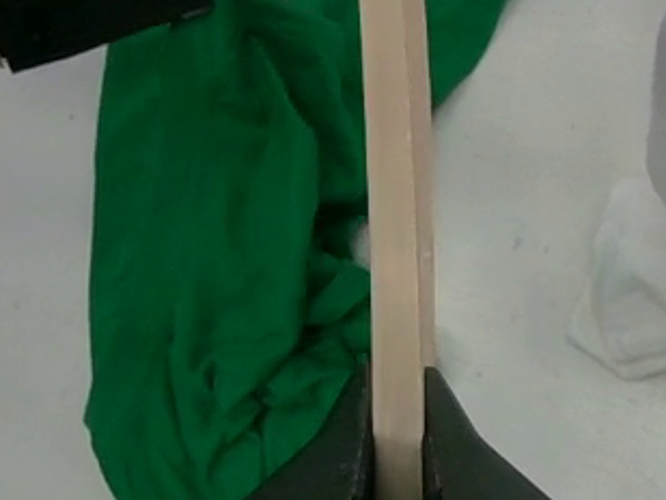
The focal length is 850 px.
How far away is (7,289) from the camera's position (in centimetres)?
53.5

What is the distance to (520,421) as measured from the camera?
391mm

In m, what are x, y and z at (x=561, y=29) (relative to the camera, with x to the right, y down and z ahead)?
(0.121, -0.117, 0.441)

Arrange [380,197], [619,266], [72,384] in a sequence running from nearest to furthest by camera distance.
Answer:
[380,197]
[619,266]
[72,384]

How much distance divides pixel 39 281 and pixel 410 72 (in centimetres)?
44.5

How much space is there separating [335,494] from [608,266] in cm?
30.3

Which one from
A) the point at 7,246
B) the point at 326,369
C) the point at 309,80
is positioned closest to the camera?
the point at 326,369

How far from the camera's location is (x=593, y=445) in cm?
37.5

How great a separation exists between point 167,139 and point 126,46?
0.247 ft

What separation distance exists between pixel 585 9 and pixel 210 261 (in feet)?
0.770

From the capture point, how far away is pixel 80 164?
1.777 ft

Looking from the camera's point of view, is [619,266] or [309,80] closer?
[619,266]

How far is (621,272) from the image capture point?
14.09 inches

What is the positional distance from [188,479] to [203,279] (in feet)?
0.323

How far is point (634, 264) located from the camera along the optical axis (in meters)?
0.353

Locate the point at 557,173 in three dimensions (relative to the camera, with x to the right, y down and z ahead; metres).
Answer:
(0.113, -0.039, 0.420)

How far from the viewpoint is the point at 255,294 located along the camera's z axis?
0.400 meters

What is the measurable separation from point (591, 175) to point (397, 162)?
0.316 metres

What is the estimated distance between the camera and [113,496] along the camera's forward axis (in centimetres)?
43.6

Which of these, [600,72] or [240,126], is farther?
[240,126]

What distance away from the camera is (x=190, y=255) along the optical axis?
16.61 inches

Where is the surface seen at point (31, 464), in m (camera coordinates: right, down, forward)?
(-0.169, 0.121, 0.491)

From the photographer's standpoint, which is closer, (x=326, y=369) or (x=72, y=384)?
(x=326, y=369)
